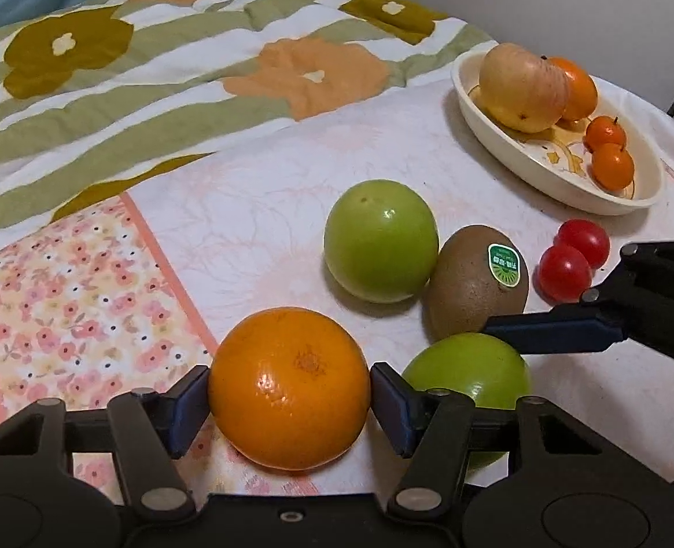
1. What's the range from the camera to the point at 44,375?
It's about 15.7 centimetres away.
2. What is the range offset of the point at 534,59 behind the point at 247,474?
Roughly 11.0 centimetres farther from the camera.
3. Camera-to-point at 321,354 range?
Approximately 14.2 centimetres.
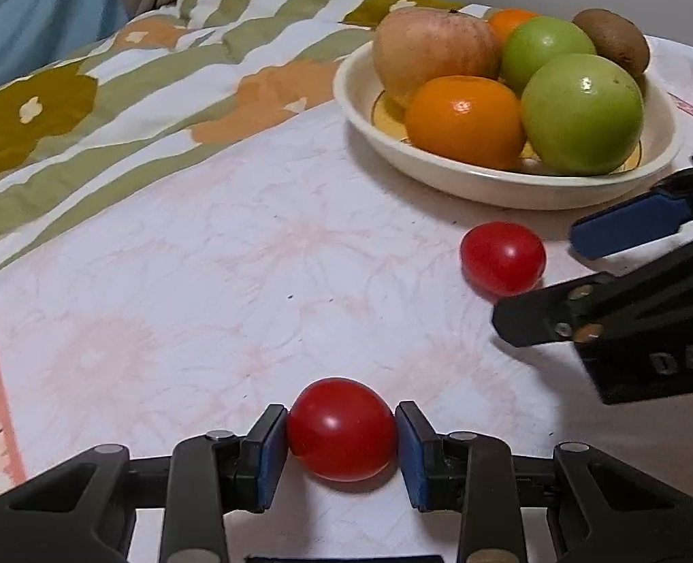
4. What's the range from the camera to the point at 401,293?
It's about 20.5 centimetres away.
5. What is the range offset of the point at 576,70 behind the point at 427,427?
Roughly 5.5 centimetres farther from the camera.
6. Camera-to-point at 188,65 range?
Approximately 71.5 centimetres.
